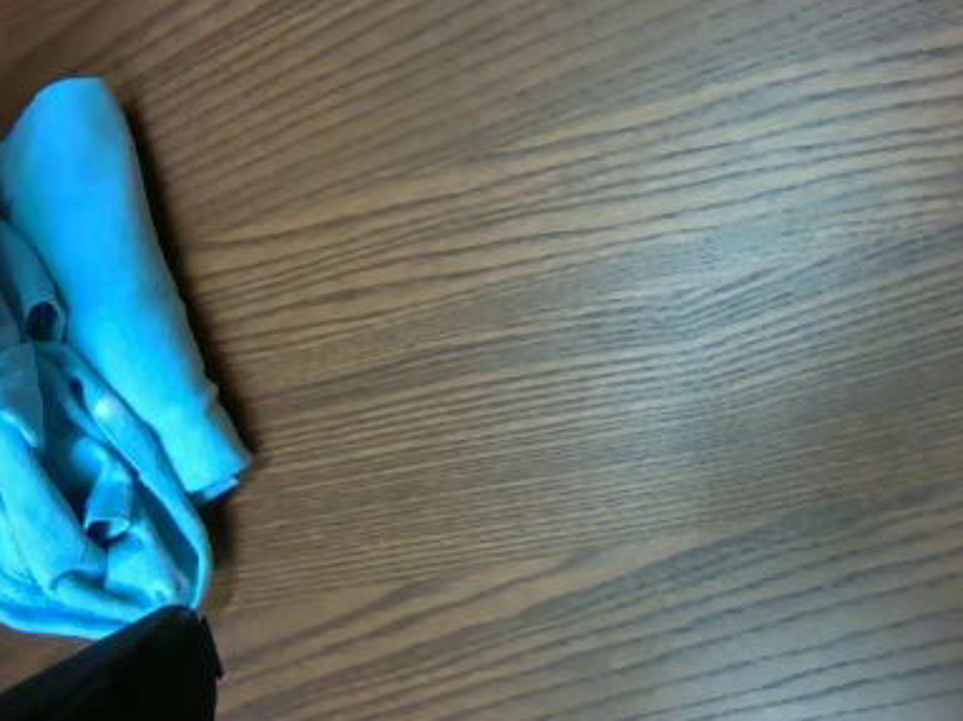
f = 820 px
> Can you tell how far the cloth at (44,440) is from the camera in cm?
approximately 31.3 centimetres
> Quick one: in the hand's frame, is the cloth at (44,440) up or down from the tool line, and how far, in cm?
9.0 centimetres down
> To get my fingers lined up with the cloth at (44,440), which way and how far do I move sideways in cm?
21.4 centimetres to the left
